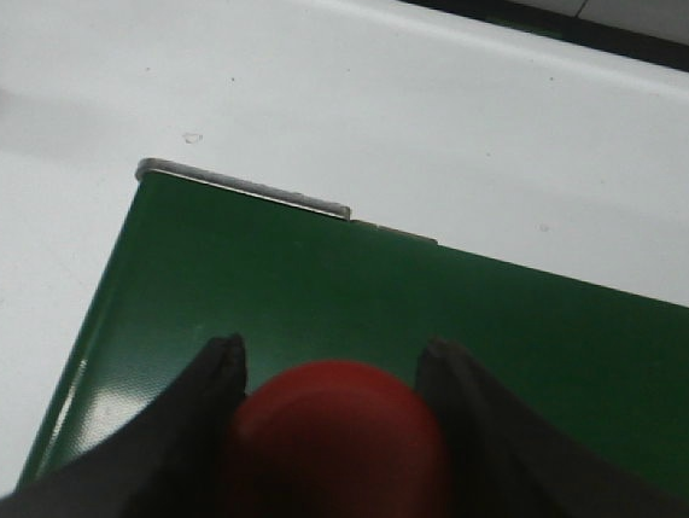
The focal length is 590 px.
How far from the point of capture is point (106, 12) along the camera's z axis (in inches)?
12.39

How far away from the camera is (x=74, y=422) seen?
0.598 ft

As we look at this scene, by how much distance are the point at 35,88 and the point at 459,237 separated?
0.225 metres

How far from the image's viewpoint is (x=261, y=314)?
19.9 centimetres

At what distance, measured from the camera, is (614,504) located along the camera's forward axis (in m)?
0.068

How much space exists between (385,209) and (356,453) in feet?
0.658

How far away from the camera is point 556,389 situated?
20.0 centimetres

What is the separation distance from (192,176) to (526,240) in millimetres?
166

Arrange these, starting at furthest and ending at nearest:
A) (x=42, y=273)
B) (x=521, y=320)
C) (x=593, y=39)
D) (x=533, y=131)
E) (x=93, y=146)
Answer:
(x=593, y=39) → (x=533, y=131) → (x=93, y=146) → (x=42, y=273) → (x=521, y=320)

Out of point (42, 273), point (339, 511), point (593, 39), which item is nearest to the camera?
point (339, 511)

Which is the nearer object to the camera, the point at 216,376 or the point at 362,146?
the point at 216,376

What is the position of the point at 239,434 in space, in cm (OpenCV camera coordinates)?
(-1.8, 3.0, 10.2)

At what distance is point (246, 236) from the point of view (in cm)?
20.7

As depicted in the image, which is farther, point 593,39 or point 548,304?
point 593,39

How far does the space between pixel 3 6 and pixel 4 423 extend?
0.216 metres

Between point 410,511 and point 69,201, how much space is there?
0.784ft

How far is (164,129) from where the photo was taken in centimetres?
29.4

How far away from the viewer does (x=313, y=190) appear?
0.291m

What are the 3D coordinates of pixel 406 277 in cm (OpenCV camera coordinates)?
(2.2, 0.6, 20.8)

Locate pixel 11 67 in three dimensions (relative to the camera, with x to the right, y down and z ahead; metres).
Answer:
(-0.170, -0.098, 0.299)

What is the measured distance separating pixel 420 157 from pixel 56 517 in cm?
26.1

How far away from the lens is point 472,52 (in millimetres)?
328
